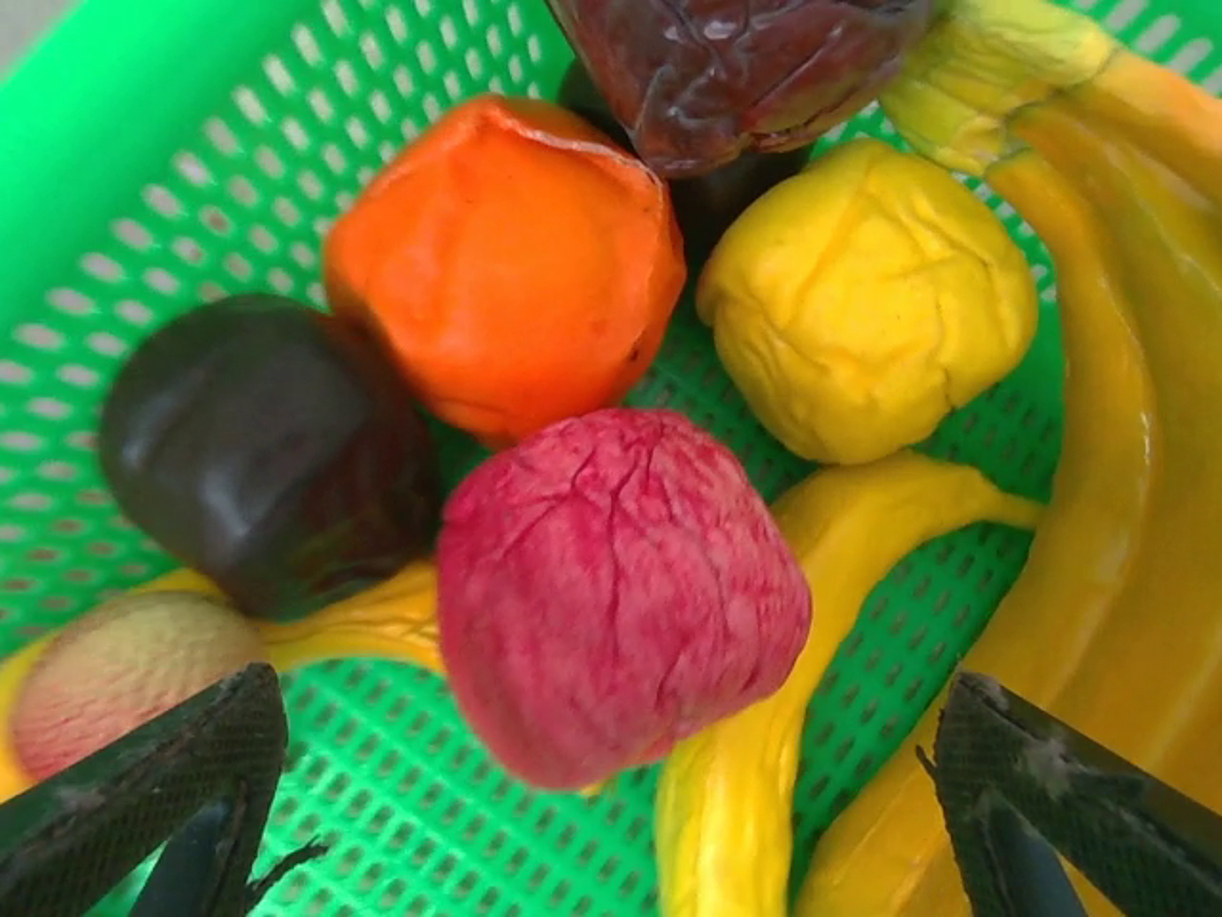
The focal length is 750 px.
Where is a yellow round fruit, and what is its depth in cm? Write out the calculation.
Location: (869, 297)
Edge pixels: (744, 395), (985, 207)
Size in pixels = √((985 - 744)² + (395 - 207)²) = 306 px
Physical size ≈ 6.2 cm
Distance = focal length × physical size / size in pixels = 750 × 6.2 / 306 = 15.2 cm
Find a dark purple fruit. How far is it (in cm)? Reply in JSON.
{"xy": [258, 449], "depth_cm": 12.9}
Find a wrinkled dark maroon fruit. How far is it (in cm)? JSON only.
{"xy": [745, 67], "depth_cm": 11.0}
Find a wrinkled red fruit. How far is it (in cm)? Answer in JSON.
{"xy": [611, 583], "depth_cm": 11.4}
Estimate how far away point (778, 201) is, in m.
0.154
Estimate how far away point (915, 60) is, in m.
0.144
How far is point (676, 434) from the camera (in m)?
0.136
